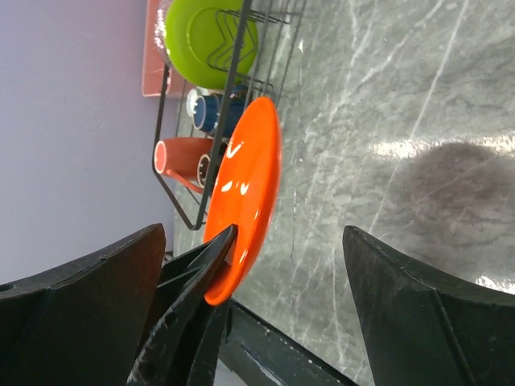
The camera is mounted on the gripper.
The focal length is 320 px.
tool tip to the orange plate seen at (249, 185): 3.9 in
